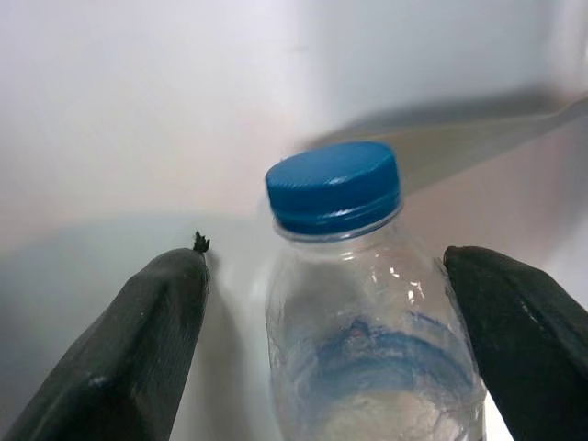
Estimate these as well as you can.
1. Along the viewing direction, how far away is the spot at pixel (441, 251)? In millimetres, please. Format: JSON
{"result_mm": 112}
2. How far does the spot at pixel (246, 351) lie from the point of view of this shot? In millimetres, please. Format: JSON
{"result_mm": 111}
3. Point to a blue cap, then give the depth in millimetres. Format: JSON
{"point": [335, 187], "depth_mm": 70}
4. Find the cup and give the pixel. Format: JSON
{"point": null}
